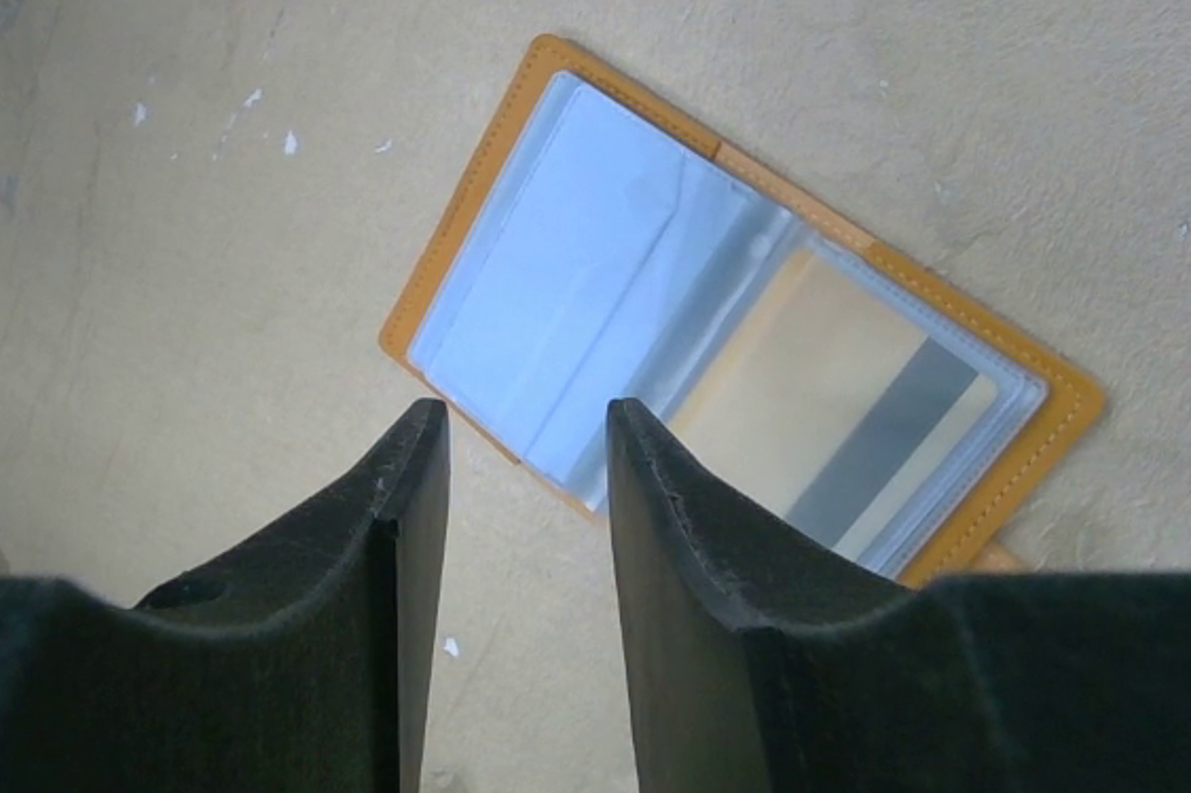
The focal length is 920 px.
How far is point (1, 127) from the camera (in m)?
0.36
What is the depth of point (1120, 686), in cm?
3.2
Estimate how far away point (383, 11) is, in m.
0.27
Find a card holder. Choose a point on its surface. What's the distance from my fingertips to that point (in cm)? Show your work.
Where the fingertips would meet: pixel (525, 416), depth ≈ 15.0 cm
Card holder: pixel (633, 273), depth ≈ 23.6 cm
Ahead = object depth − fingertip depth = 23.6 − 15.0 = 8.6 cm
Right of the fingertips ≈ 2.7 cm
Down from the fingertips ≈ -2.8 cm
Total distance = √(ahead² + right² + down²) = √(8.6² + 2.7² + (-2.8)²) = 9.4 cm
